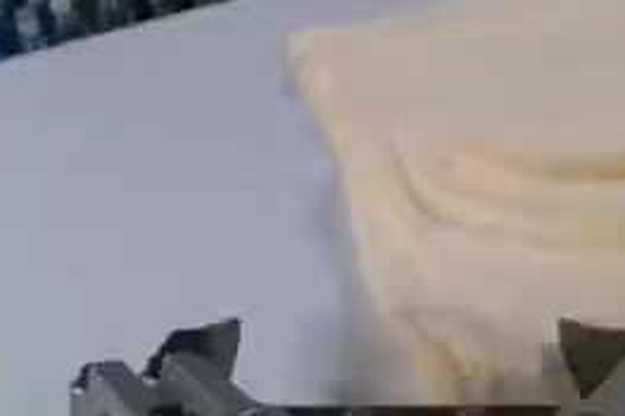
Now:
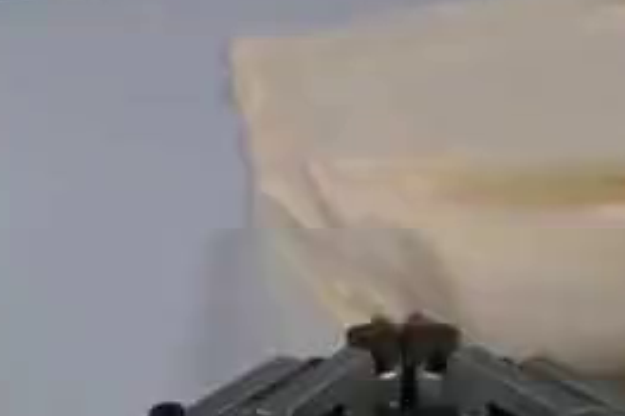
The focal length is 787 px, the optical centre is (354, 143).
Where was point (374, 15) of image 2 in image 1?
[432, 47]
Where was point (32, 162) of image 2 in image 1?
[48, 264]
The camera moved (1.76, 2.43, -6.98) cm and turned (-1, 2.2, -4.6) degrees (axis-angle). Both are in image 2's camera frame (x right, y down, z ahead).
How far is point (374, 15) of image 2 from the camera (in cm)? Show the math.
Same point in image 1: (432, 47)
Lens distortion: small
Corrected for the turn = (432, 47) rotated by (1, -2.2, 4.6) degrees = (410, 39)
Disparity in x = 410 - 374 = 36 px
Pixels from centre = 410 - 354 = 56 px
Depth = (focal length · move right - pixels from centre · move ahead) / disparity = (787 · 1.76 - 56 · (-6.98)) / 36 = (1385.12 - (-390.88)) / 36 = 1776 / 36 = 49.3 cm
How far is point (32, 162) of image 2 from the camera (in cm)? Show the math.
Same point in image 1: (48, 264)
Lens distortion: small
Corrected for the turn = (48, 264) rotated by (1, -2.2, 4.6) degrees = (5, 225)
Disparity in y = 225 - 162 = 63 px
Pixels from centre = 225 - 143 = 82 px
Depth = (focal length · move down - pixels from centre · move ahead) / disparity = (787 · 2.43 - 82 · (-6.98)) / 63 = (1912.41 - (-572.36)) / 63 = 2484.77 / 63 = 39.4 cm
